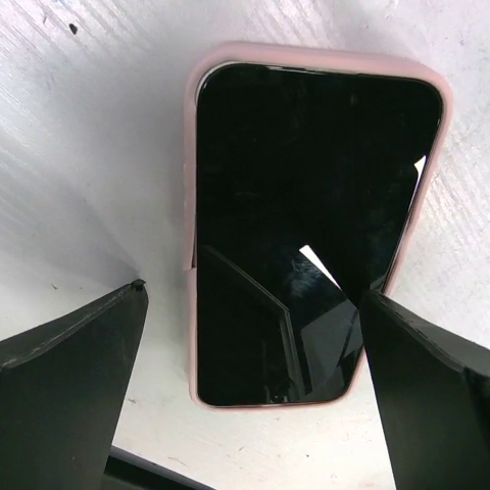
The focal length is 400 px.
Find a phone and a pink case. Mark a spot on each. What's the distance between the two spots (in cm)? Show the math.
Phone: pixel (312, 143), depth ~ 12.0 cm
Pink case: pixel (340, 61), depth ~ 11.2 cm
Difference across the image ~ 2.2 cm
Depth difference = 12.0 - 11.2 = 0.8 cm
Distance = sqrt(difference across the image**2 + depth difference**2) = sqrt(2.2**2 + 0.8**2) = 2.3 cm
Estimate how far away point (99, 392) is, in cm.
11.2
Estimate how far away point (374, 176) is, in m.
0.129
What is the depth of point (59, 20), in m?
0.101
